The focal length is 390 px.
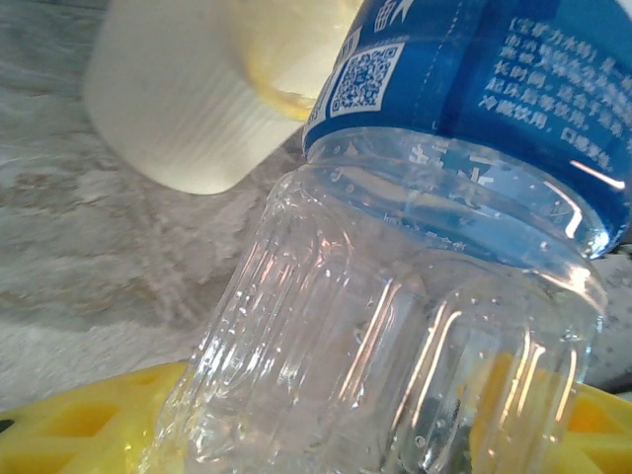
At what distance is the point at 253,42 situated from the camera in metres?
0.290

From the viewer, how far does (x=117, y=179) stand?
40.7 cm

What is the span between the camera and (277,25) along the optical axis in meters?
0.277

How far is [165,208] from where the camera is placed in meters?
0.432

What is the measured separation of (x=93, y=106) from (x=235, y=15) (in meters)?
0.221

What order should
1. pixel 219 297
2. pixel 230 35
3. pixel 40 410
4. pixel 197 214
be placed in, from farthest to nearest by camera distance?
pixel 197 214, pixel 219 297, pixel 230 35, pixel 40 410

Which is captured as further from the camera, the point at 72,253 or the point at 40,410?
the point at 72,253

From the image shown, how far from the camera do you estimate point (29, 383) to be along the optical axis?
0.880ft

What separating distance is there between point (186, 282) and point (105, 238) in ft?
0.286

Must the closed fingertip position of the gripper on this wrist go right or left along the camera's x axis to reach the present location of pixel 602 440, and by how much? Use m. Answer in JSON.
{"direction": "right", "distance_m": 0.041}

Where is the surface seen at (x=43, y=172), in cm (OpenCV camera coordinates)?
(-25.7, -6.0, 35.5)

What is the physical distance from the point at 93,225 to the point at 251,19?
235 millimetres

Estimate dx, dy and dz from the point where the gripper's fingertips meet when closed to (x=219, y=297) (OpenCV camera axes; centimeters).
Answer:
(-11.1, 3.0, 32.8)

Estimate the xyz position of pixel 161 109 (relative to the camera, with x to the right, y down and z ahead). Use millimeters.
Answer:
(-145, -117, 351)

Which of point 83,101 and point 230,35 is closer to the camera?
point 230,35

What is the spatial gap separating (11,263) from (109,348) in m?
0.099

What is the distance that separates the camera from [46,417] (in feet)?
0.216

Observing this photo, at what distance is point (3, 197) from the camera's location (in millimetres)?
319

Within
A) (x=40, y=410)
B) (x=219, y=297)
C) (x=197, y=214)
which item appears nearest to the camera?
(x=40, y=410)

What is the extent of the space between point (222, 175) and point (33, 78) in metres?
0.214

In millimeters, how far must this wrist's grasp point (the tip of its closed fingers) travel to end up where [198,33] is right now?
294

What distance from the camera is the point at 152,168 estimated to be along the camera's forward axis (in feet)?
1.366

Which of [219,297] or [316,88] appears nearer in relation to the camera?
[316,88]

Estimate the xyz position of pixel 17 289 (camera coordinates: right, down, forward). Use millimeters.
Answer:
(-232, 40, 292)

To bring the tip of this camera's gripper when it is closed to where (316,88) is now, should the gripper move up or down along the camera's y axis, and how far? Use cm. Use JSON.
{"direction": "up", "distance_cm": 16.8}

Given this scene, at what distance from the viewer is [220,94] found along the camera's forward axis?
331 millimetres

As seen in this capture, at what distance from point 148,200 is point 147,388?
386 mm
